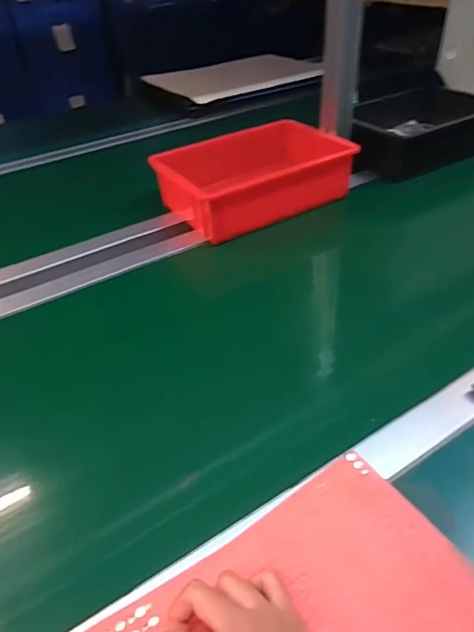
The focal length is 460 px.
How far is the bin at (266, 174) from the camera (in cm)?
79.6
